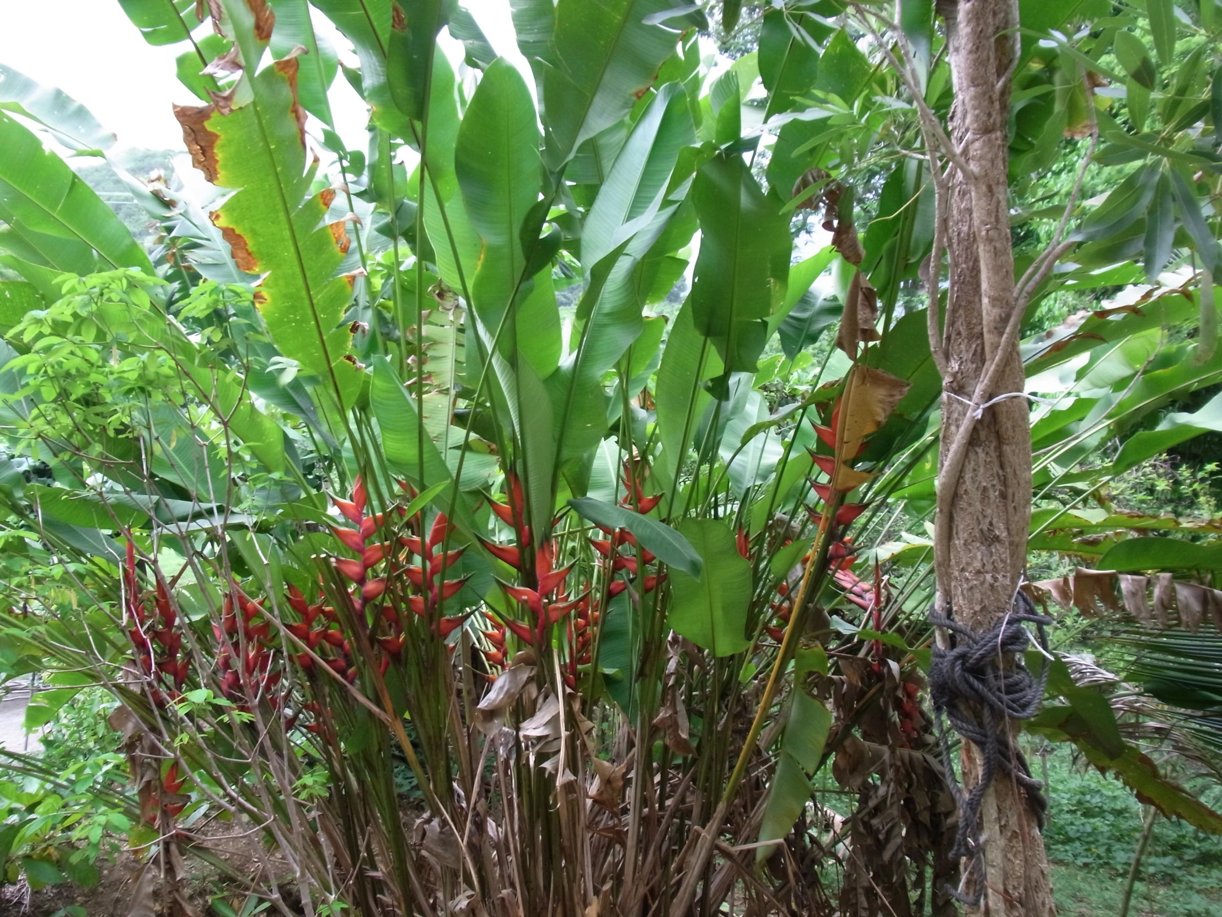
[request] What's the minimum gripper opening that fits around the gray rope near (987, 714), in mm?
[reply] ~200 millimetres
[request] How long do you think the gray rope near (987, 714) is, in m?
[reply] ~0.63 metres
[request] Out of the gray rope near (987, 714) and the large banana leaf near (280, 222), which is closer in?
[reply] the gray rope
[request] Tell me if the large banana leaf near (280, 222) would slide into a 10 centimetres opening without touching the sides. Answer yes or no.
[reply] no
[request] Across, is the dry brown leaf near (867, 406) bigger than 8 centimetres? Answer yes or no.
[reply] yes
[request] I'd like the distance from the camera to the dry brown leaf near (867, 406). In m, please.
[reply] ~2.16 metres
